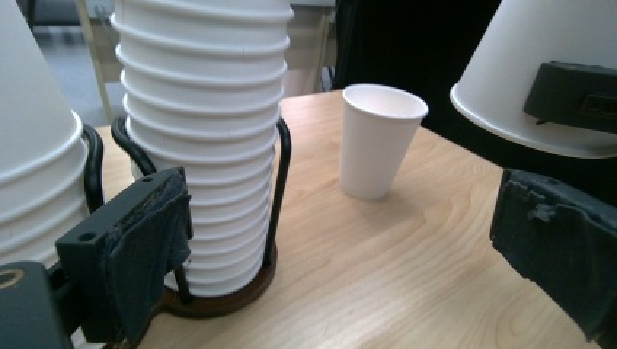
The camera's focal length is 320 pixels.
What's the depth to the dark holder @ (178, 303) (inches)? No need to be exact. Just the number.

9

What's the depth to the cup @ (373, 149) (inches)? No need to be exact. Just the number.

12

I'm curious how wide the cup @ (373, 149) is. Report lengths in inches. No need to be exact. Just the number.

3

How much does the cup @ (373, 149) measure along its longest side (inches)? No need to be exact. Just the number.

5

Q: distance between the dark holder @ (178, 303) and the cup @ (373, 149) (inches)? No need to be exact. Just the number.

9

